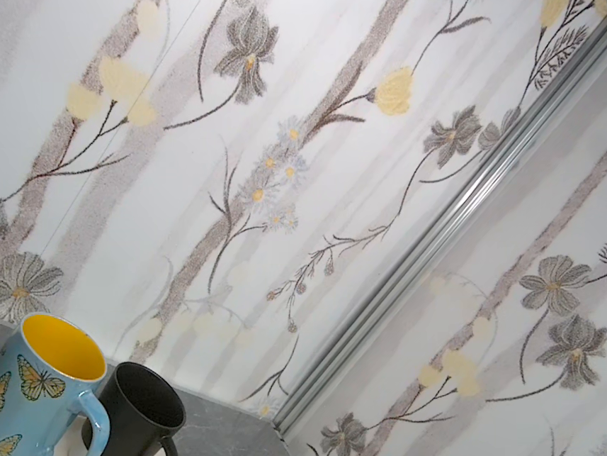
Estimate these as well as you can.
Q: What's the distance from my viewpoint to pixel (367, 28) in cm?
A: 73.9
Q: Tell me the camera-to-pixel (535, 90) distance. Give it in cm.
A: 98.2
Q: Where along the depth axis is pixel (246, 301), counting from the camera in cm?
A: 82.0
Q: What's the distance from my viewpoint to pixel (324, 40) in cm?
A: 70.9
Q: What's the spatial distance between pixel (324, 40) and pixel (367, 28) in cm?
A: 7.1
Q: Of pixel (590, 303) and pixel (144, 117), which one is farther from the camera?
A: pixel (590, 303)
